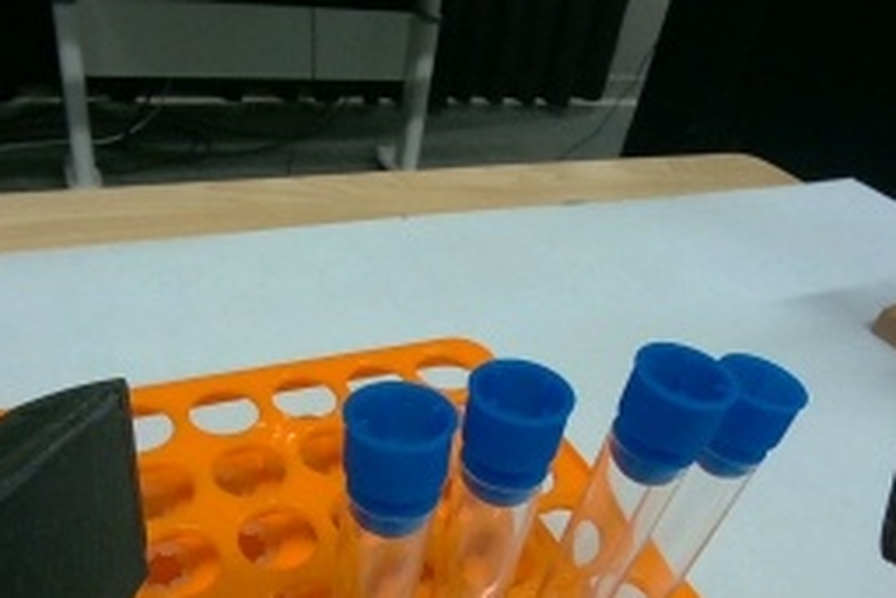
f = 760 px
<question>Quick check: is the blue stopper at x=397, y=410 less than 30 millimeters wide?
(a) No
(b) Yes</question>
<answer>b</answer>
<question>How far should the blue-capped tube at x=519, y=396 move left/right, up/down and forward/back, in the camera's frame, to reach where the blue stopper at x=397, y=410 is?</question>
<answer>left by 19 millimeters, then down by 2 millimeters, then back by 9 millimeters</answer>
